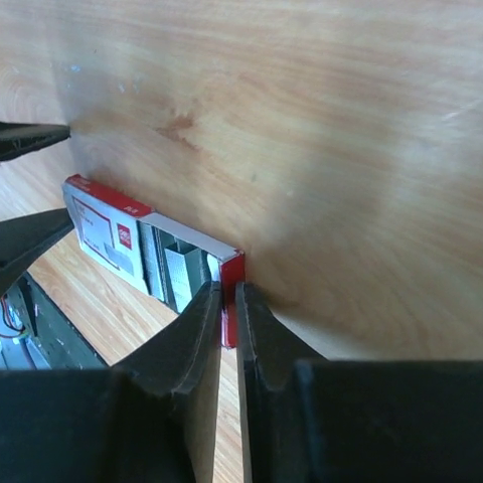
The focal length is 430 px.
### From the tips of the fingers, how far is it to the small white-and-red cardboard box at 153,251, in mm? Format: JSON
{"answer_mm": 35}

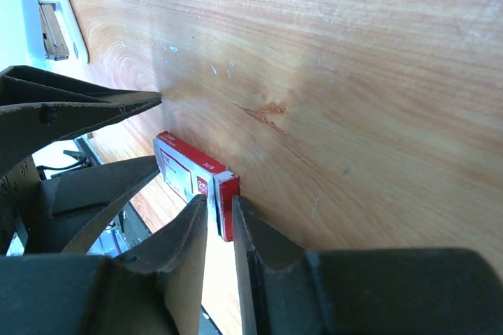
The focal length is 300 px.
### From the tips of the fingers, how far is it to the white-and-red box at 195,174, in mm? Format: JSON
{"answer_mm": 18}

